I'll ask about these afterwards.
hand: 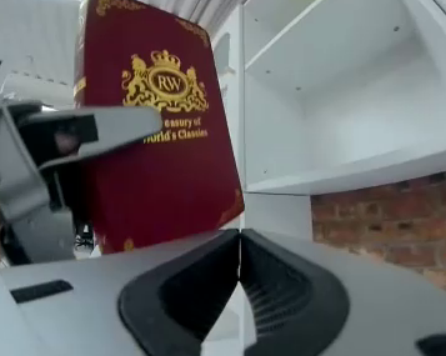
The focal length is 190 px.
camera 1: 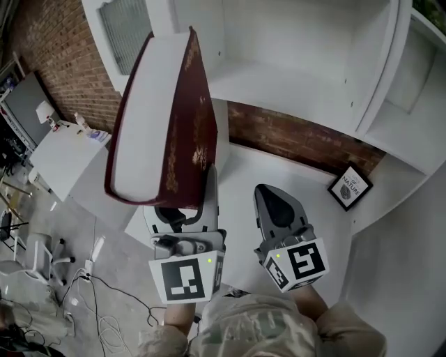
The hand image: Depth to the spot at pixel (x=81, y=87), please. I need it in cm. 11.9
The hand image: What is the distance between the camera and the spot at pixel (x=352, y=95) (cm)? 39.8
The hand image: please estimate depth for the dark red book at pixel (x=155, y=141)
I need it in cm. 15.8
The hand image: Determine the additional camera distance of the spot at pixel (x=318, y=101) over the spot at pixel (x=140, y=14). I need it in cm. 35.6
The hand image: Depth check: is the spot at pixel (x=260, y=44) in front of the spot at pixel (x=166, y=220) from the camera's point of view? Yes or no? no
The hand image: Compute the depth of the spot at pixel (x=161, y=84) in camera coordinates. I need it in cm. 16.0
